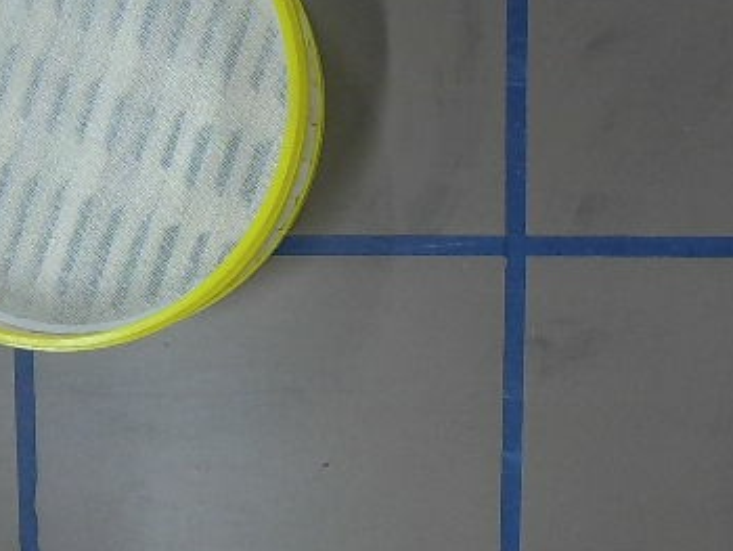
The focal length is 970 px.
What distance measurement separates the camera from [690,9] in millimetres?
442

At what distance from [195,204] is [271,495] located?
5.91 inches

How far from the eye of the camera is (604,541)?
468 mm

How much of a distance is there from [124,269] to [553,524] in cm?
23.9

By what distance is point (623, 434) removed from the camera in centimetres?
46.3

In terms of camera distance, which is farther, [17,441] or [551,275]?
[17,441]

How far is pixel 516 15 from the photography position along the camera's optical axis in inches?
17.75

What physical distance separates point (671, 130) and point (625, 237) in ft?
0.178

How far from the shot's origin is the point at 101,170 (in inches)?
17.73

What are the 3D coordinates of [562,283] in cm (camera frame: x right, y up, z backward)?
(9.4, -0.4, -46.0)

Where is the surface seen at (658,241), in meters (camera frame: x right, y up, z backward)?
(0.139, 0.016, -0.453)

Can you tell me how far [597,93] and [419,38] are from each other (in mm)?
88

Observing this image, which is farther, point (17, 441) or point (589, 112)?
point (17, 441)

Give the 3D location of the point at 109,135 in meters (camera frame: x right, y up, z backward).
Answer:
(-0.116, 0.064, -0.449)

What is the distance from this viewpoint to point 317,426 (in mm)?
479

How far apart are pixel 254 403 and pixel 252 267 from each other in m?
0.077

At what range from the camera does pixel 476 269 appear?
1.521 ft

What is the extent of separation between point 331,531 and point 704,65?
0.288 metres

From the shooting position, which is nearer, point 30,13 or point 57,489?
point 30,13

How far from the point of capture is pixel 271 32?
16.90 inches

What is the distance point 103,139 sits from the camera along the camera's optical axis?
449 mm
